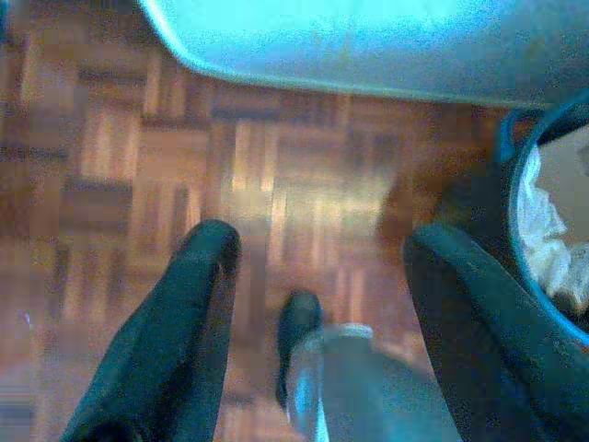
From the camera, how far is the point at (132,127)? It's 0.628 m away.
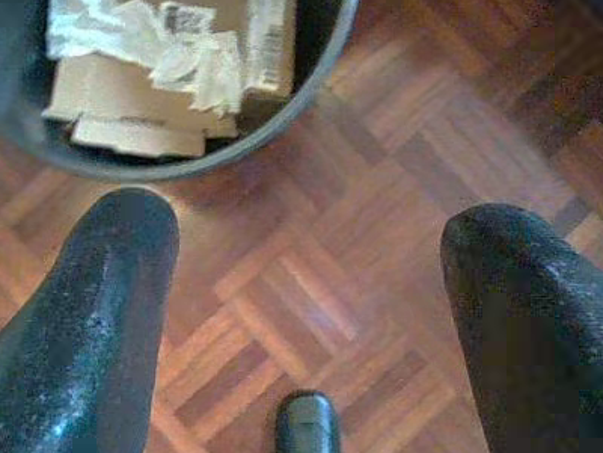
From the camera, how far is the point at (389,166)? It's 0.686 m away.
